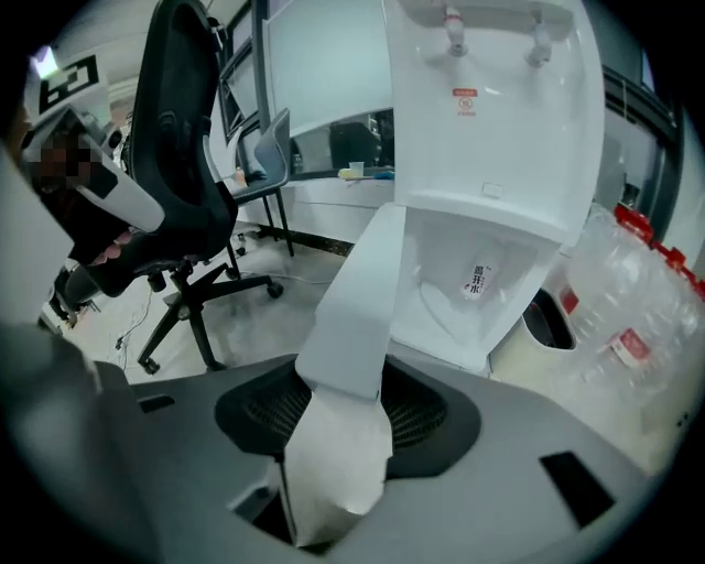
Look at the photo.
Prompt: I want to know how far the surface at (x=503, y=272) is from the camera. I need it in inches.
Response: 11.7 inches

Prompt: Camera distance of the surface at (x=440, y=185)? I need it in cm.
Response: 22.4 centimeters

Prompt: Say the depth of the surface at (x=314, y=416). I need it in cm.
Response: 33.6 centimeters

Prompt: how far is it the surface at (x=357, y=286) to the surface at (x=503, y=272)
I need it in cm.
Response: 39.6 centimeters

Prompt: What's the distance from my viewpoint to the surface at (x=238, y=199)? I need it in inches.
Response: 24.8 inches

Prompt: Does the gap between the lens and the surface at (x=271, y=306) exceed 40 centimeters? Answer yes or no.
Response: yes

